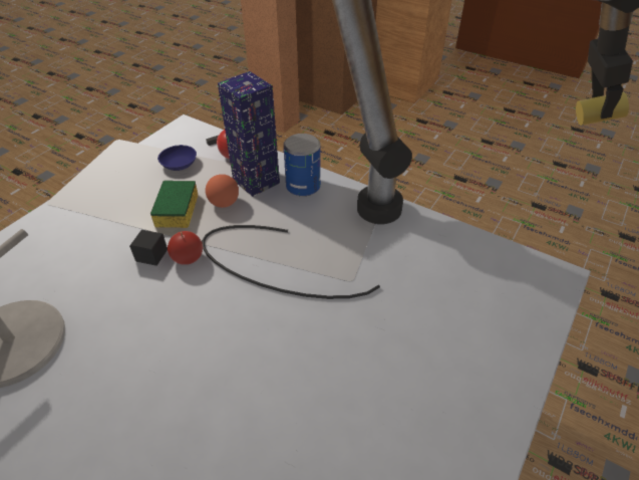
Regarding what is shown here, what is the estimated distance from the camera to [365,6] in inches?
26.90

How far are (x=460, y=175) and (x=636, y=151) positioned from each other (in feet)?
2.781

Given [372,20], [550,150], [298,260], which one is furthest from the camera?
[550,150]

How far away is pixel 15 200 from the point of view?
2.054 metres

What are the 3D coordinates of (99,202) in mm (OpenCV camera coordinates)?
(-453, -78, 1034)

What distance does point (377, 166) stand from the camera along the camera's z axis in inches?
34.58

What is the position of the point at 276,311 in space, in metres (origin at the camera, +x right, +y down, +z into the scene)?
(-0.072, 0.119, 0.835)

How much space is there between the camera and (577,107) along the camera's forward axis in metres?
1.106

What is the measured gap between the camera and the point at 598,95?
1.091 meters

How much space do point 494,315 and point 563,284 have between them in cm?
15.2

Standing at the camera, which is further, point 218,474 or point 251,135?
point 251,135

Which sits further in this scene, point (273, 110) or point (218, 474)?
point (273, 110)

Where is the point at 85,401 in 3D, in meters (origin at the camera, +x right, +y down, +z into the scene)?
(-0.337, 0.232, 0.724)

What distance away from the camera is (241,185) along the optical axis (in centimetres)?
105.9

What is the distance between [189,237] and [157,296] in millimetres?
114

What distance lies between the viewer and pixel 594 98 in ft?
3.525

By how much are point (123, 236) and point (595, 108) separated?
3.291 feet

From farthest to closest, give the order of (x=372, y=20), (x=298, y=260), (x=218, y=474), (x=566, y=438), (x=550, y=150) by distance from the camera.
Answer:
(x=550, y=150) → (x=566, y=438) → (x=298, y=260) → (x=372, y=20) → (x=218, y=474)

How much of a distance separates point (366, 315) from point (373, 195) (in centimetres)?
24.8

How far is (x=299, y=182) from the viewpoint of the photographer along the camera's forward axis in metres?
1.013

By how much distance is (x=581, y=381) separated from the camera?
146.5 cm

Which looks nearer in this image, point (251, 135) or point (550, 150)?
point (251, 135)

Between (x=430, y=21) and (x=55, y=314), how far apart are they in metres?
2.115
